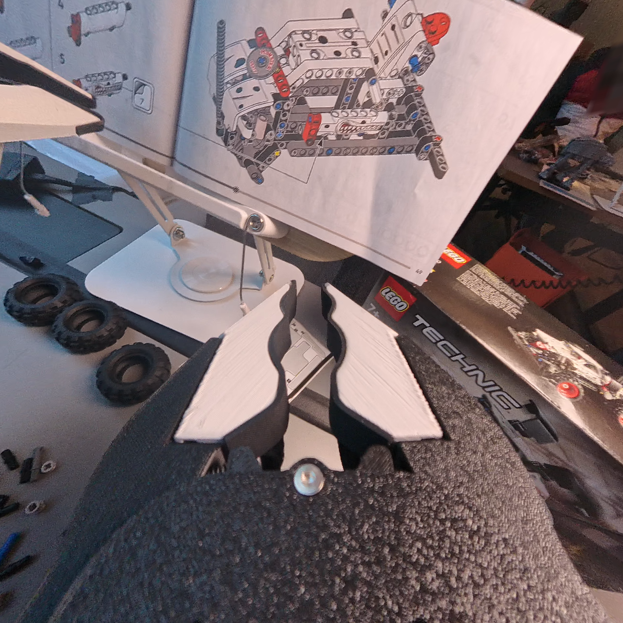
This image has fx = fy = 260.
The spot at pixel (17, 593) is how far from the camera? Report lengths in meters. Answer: 0.16
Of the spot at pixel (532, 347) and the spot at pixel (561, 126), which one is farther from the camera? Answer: spot at pixel (561, 126)
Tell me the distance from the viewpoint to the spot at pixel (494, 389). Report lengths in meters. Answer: 0.18
